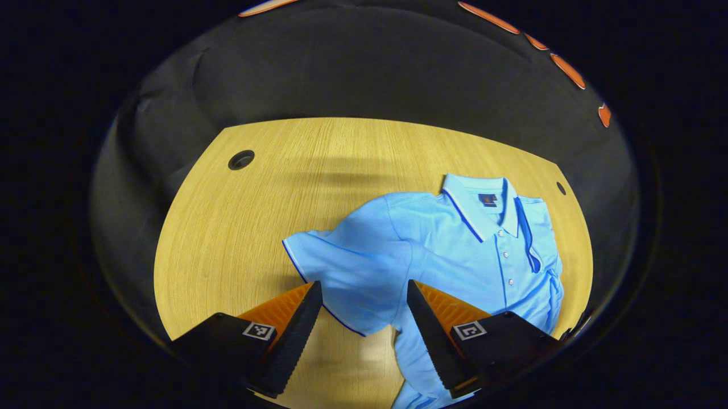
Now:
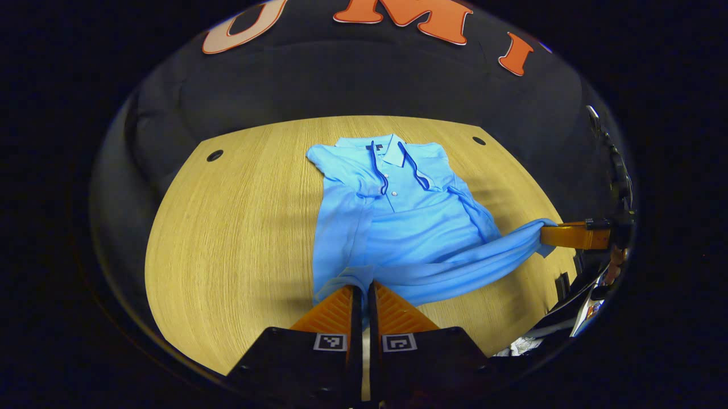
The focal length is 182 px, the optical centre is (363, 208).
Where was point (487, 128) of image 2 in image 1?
[564, 169]
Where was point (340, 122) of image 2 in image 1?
[435, 136]
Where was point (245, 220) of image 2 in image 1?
hidden
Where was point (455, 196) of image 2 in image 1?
[549, 277]
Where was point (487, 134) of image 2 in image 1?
[564, 178]
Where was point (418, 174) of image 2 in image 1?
[531, 251]
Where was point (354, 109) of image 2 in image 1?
[454, 122]
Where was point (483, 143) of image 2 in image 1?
[564, 192]
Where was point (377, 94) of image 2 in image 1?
[488, 109]
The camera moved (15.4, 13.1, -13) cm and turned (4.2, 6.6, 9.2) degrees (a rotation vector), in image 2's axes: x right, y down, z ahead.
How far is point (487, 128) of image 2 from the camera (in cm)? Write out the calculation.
In image 1: (564, 169)
Lens distortion: too large to triangulate
Estimated depth ≈ 52.9 cm
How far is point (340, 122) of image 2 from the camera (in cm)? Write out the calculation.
In image 1: (435, 136)
Lens distortion: too large to triangulate
Estimated depth ≈ 49.9 cm
